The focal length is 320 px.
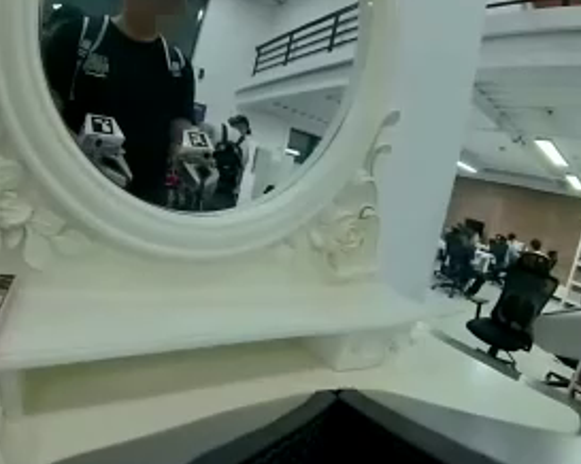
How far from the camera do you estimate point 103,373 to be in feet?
1.103

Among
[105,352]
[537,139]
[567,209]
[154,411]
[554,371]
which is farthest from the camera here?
[567,209]

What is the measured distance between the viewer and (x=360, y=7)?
1.533 feet

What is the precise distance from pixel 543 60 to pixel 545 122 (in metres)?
1.786

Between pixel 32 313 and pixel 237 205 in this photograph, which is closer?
pixel 32 313

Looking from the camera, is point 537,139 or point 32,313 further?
point 537,139

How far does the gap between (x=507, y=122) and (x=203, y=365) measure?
4.537m

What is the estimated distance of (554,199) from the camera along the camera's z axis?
4.212 meters

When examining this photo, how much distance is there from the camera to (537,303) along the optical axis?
2.327 meters

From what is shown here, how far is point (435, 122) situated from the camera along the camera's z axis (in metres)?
0.639

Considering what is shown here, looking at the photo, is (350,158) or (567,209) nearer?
(350,158)

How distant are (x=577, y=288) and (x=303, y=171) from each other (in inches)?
252.61

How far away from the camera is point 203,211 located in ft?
1.337

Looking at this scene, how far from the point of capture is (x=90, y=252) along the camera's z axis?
0.337 metres

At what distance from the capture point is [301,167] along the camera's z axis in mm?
483

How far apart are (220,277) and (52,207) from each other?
0.219 metres

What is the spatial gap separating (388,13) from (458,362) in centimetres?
62.8

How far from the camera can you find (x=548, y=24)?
1.788 meters

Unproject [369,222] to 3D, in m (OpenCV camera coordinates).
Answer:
(0.138, -0.017, 0.551)

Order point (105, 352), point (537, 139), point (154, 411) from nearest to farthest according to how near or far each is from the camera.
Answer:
point (105, 352) < point (154, 411) < point (537, 139)

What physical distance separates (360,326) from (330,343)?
0.059m

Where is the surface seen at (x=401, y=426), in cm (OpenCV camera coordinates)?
(2.9, 5.4, 7.6)

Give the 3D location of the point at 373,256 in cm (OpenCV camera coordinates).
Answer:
(15.4, 4.5, 58.0)
